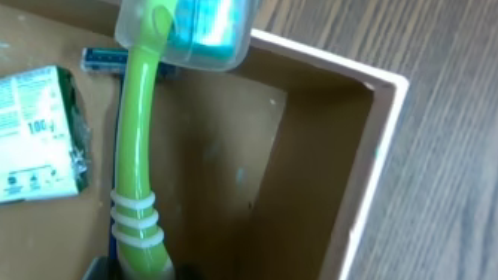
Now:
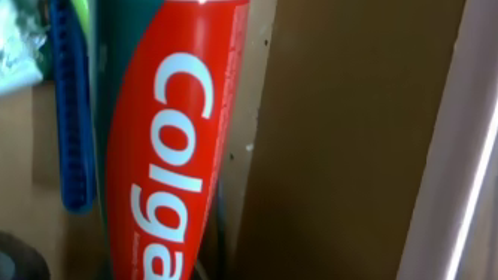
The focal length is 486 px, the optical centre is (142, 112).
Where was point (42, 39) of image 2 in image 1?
[84, 168]
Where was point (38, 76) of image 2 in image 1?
[74, 192]
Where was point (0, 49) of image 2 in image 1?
[54, 169]
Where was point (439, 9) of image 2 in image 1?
[328, 209]
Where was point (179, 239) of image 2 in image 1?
moved
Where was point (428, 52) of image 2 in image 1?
[320, 236]
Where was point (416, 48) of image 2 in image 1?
[316, 231]
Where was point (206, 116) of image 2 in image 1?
moved
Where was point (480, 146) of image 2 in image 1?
out of view
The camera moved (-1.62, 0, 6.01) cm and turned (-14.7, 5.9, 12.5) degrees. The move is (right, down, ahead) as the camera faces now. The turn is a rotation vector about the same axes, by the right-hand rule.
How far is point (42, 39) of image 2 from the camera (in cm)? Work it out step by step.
Match in image 1: (84, 168)
Lens distortion: small
Corrected for the turn = (84, 168) rotated by (14.7, -5.9, -12.5) degrees = (33, 60)
Shift in y = 60 - 39 = 21 px
Pixels from centre = 60 - 112 = -52 px
Depth = (focal length * move down - pixels from centre * move ahead) / shift = (486 * 0 - (-52) * 6.01) / 21 = (0 - (-312.52)) / 21 = 312.52 / 21 = 14.9 cm
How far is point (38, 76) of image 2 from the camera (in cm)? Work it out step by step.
Match in image 1: (74, 192)
Lens distortion: small
Corrected for the turn = (74, 192) rotated by (14.7, -5.9, -12.5) degrees = (29, 86)
Shift in y = 86 - 76 = 10 px
Pixels from centre = 86 - 112 = -26 px
Depth = (focal length * move down - pixels from centre * move ahead) / shift = (486 * 0 - (-26) * 6.01) / 10 = (0 - (-156.26)) / 10 = 156.26 / 10 = 15.6 cm
